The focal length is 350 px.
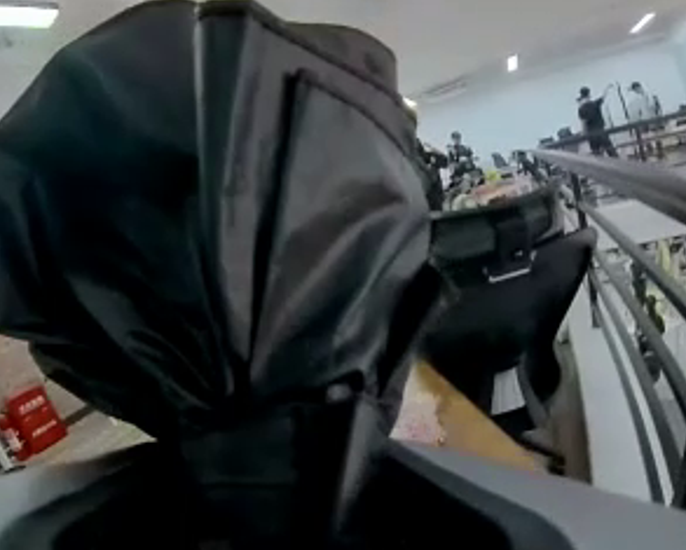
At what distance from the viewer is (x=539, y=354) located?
36.39 inches

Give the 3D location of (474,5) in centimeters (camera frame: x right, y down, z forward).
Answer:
(149.0, -283.3, 315.6)

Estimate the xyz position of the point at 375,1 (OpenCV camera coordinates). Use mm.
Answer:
(479, -3232, 3559)

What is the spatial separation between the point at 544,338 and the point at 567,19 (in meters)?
3.81

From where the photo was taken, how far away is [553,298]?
30.79 inches

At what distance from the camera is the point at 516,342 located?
2.932 ft

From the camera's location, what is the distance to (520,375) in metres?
0.87

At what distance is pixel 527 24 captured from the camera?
120.19 inches

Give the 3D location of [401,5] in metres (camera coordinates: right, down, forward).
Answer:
(0.751, -3.036, 3.426)

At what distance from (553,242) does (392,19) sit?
13.257 ft

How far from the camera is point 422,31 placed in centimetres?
350.2

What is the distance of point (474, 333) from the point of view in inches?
33.88

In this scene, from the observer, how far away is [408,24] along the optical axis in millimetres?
3512

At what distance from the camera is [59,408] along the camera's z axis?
7.132 ft
